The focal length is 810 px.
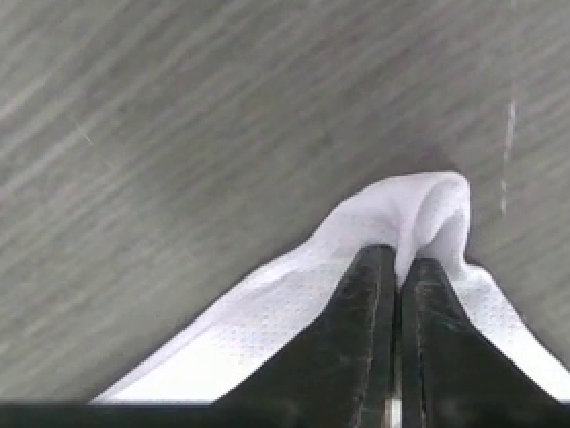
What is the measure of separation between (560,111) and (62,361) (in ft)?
0.37

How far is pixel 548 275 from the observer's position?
0.14 metres

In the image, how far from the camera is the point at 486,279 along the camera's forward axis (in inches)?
5.76

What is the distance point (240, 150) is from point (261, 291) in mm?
28

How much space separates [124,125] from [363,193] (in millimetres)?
46

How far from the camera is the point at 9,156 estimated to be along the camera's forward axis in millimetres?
163

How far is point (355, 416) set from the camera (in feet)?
0.25

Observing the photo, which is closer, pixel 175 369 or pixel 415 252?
pixel 415 252

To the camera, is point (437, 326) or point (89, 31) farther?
point (89, 31)

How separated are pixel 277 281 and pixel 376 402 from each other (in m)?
0.08

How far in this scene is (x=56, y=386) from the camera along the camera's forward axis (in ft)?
0.59

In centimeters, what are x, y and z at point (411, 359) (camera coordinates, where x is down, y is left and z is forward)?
(1.8, -1.5, 9.7)

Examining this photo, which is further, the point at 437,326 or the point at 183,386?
the point at 183,386

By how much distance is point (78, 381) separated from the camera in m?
0.18

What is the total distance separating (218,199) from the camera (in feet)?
0.51

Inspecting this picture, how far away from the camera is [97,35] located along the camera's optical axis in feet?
0.49

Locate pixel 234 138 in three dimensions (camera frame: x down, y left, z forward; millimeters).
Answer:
(-14, 9, 150)

